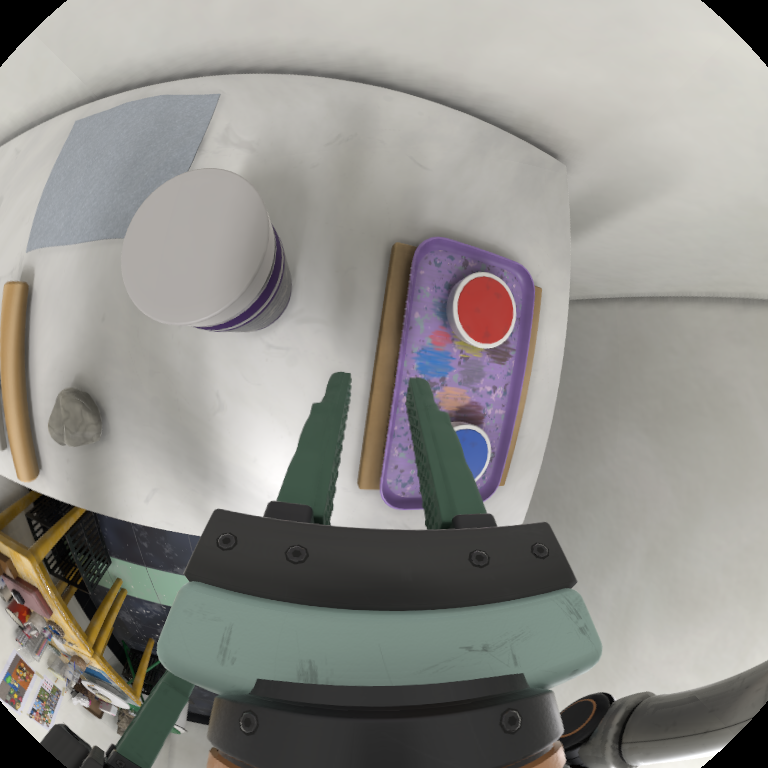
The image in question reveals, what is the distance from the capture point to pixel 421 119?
8.07 inches

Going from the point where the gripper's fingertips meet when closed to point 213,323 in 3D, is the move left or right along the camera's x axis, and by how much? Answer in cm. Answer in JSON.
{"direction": "left", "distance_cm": 6.4}

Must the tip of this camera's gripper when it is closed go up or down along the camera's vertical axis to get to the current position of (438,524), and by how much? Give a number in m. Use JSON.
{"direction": "down", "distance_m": 0.038}

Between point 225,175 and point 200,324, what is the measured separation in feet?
0.18

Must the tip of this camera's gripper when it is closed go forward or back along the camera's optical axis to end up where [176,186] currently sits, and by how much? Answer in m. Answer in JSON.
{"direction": "back", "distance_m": 0.094}

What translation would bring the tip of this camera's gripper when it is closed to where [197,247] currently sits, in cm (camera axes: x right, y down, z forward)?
(-6.1, -4.9, -8.6)

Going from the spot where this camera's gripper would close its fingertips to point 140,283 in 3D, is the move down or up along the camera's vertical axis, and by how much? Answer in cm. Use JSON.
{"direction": "up", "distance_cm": 3.8}

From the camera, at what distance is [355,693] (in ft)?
0.07

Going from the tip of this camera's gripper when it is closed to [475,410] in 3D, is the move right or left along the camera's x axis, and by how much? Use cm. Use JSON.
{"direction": "right", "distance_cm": 8.1}

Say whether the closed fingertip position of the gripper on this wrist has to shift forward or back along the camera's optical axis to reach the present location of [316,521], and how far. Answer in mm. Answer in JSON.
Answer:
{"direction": "back", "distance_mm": 95}

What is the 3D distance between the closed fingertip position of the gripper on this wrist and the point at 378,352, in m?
0.06

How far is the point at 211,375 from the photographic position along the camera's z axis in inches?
8.02

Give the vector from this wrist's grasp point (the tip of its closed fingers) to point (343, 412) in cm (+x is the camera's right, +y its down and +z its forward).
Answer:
(-1.4, 1.0, -4.2)

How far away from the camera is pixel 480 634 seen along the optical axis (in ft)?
0.12

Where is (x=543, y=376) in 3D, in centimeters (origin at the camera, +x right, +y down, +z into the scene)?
(16.5, -0.8, 28.0)

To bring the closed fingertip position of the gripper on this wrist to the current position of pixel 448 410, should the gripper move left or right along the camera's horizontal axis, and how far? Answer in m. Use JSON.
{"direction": "right", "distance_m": 0.056}

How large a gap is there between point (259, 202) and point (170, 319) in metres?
0.05

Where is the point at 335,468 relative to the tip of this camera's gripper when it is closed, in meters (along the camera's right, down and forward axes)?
(-0.014, 0.027, -0.068)

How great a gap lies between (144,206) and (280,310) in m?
0.12

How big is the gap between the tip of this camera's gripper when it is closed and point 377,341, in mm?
71
